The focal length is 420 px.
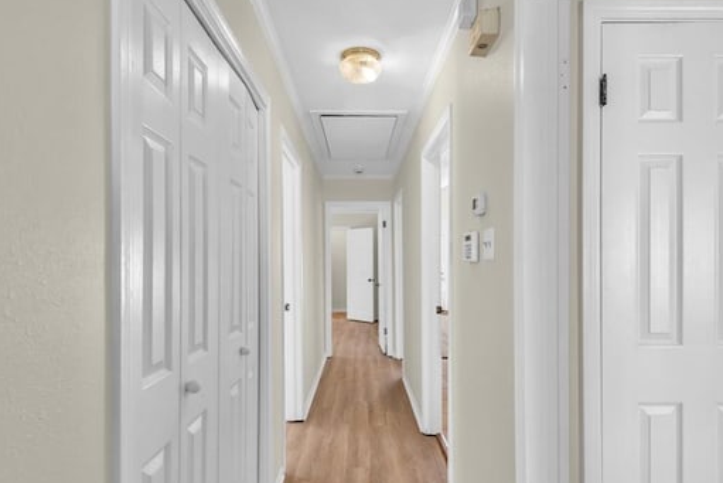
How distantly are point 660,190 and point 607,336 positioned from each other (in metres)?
0.48

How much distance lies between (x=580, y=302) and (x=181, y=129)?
49.0 inches

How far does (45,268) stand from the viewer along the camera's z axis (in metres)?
0.67

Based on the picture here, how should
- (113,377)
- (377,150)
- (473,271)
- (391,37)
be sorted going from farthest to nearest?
1. (377,150)
2. (391,37)
3. (473,271)
4. (113,377)

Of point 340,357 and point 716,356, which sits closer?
point 716,356

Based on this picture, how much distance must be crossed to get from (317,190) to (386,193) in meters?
0.99

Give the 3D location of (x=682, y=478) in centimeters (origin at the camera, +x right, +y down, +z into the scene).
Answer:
(100, 74, 127)

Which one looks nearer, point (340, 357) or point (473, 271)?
point (473, 271)

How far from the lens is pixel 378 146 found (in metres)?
4.30

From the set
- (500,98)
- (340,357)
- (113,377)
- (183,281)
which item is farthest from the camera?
(340,357)

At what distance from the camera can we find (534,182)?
1.21 m

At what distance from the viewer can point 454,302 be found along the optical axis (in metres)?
2.22

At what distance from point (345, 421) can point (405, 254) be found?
5.73ft

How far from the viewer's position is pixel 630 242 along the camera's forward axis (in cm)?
128

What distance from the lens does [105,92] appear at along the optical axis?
2.66 feet

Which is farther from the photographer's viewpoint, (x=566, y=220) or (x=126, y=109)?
(x=566, y=220)

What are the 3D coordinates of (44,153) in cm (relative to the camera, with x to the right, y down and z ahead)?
(-49, -14, 67)

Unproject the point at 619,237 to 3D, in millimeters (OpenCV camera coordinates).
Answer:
(785, -10, 1279)

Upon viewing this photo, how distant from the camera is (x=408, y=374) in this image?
3.93 meters

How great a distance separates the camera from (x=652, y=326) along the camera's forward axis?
1.28 m

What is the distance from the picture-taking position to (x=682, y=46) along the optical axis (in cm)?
132

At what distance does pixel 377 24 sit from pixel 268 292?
56.7 inches

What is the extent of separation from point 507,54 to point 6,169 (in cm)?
135
